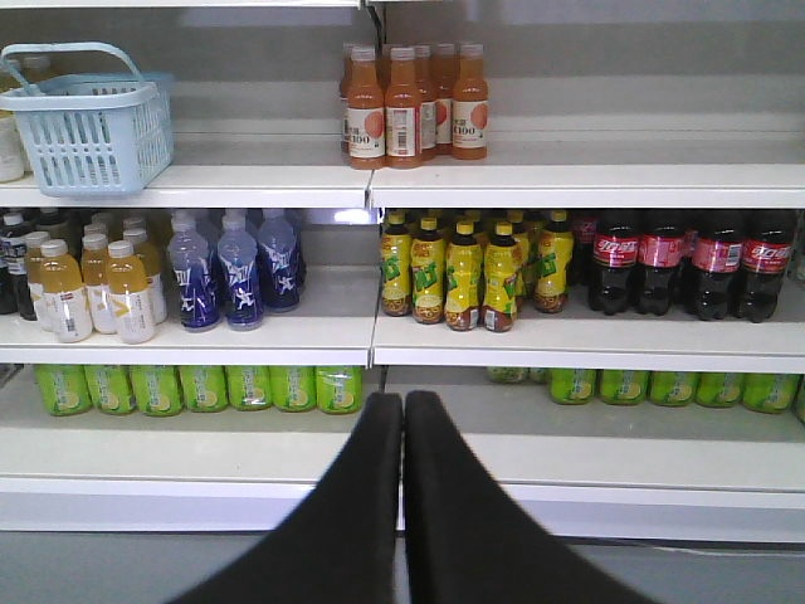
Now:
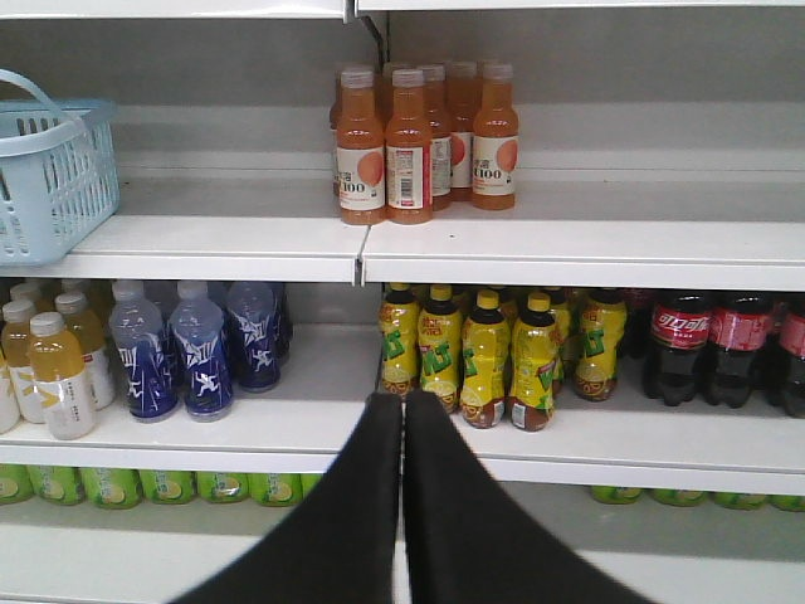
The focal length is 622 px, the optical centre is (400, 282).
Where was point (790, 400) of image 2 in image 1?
[701, 308]
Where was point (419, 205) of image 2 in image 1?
[412, 154]
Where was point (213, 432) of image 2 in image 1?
[248, 338]
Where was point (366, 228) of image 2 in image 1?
[371, 171]
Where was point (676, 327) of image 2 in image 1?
[611, 250]
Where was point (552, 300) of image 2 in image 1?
[515, 228]
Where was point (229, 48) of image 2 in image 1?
[256, 34]
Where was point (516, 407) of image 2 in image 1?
[488, 313]
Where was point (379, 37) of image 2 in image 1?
[378, 23]
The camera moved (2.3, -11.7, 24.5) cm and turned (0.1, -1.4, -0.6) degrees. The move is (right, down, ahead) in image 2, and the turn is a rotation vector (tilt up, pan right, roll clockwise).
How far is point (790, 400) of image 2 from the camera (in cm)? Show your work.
Match in image 1: (701, 308)
Lens distortion: small
Corrected for the turn = (701, 308) rotated by (-0.1, 1.4, 0.6) degrees = (720, 313)
Parallax in y = 313 - 400 = -87 px
Pixels from centre = 313 - 282 = 31 px
Depth = (focal length · move down - pixels from centre · move ahead) / parallax = (622 · (-11.7) - 31 · 24.5) / (-87) = (-7277.4 - 759.5) / (-87) = -8036.9 / (-87) = 92.4 cm
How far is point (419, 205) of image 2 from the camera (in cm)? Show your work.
Match in image 1: (412, 154)
Lens distortion: small
Corrected for the turn = (412, 154) rotated by (-0.1, 1.4, 0.6) degrees = (429, 155)
Parallax in y = 155 - 205 = -50 px
Pixels from centre = 155 - 282 = -127 px
Depth = (focal length · move down - pixels from centre · move ahead) / parallax = (622 · (-11.7) - (-127) · 24.5) / (-50) = (-7277.4 - (-3111.5)) / (-50) = -4165.9 / (-50) = 83.3 cm
